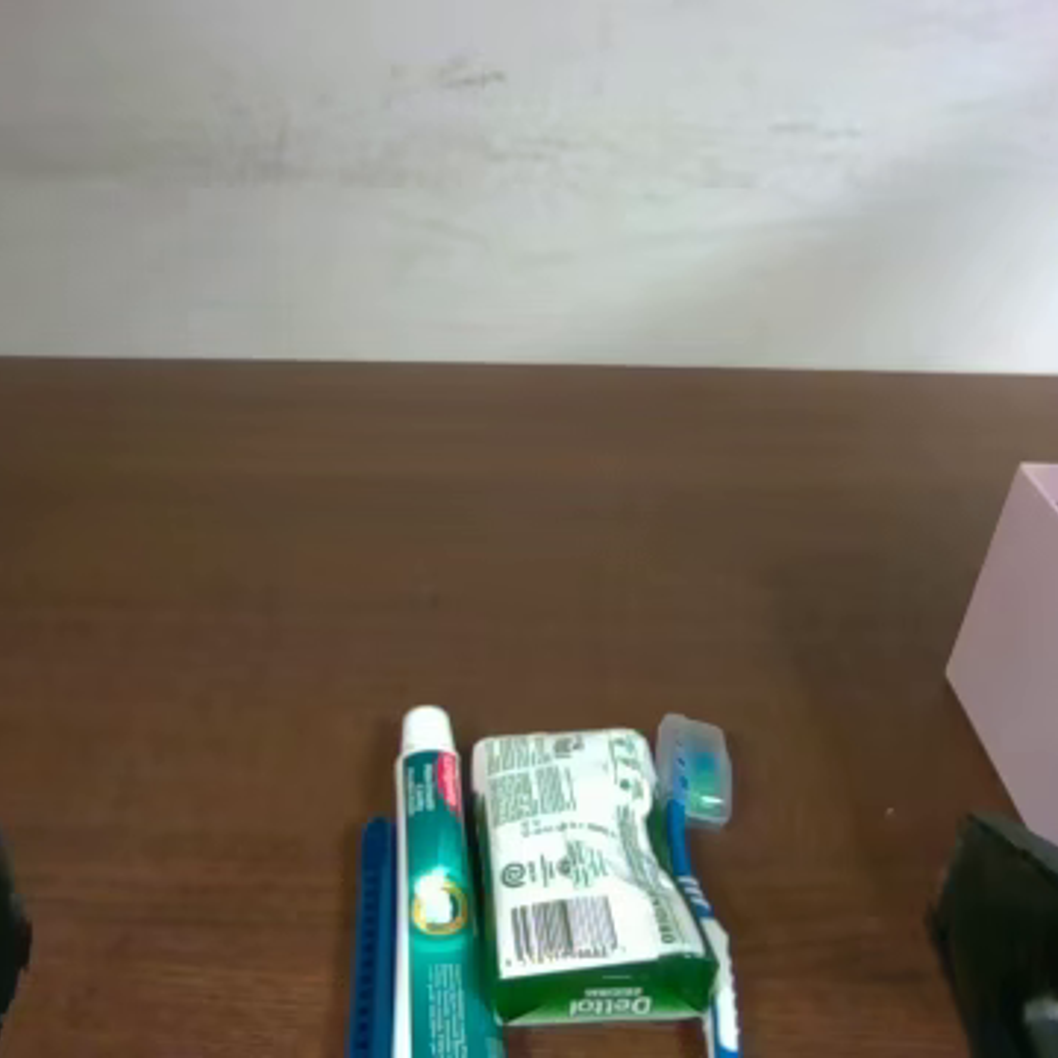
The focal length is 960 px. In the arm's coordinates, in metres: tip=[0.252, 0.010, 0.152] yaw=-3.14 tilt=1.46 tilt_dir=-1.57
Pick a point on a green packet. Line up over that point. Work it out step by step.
Green packet: pixel (598, 956)
Where the gripper would land: below the image
Gap right in the image: about 0.028 m
Gap up in the image: about 0.080 m
Image right, in the arm's axes = (cos(yaw), sin(yaw)) = (cos(-3.14), sin(-3.14)) = (-1.000, -0.002)
Image up, in the arm's axes = (-sin(yaw), cos(yaw)) = (0.002, -1.000)
Move = gap right * image right + gap up * image up = 0.028 * (-1.000, -0.002) + 0.080 * (0.002, -1.000) = (-0.028, -0.080) m
Goal = tip + move = (0.252, 0.010) + (-0.028, -0.080) = (0.224, -0.070) m
Distance to move = sqrt((-0.028)^2 + (-0.080)^2) = 0.085 m
Lined up to begin with (within 0.02 m)? 0.085 >= 0.02, so no
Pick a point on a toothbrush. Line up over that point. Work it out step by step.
Toothbrush: pixel (692, 745)
Where the gripper would land: below the image
Gap right in the image: about 0.069 m
Gap up in the image: about 0.171 m
Image right, in the arm's axes = (cos(yaw), sin(yaw)) = (cos(-3.14), sin(-3.14)) = (-1.000, -0.002)
Image up, in the arm's axes = (-sin(yaw), cos(yaw)) = (0.002, -1.000)
Move = gap right * image right + gap up * image up = 0.069 * (-1.000, -0.002) + 0.171 * (0.002, -1.000) = (-0.069, -0.171) m
Goal = tip + move = (0.252, 0.010) + (-0.069, -0.171) = (0.183, -0.161) m
Distance to move = sqrt((-0.069)^2 + (-0.171)^2) = 0.184 m
Lined up to begin with (within 0.02 m)? 0.184 >= 0.02, so no
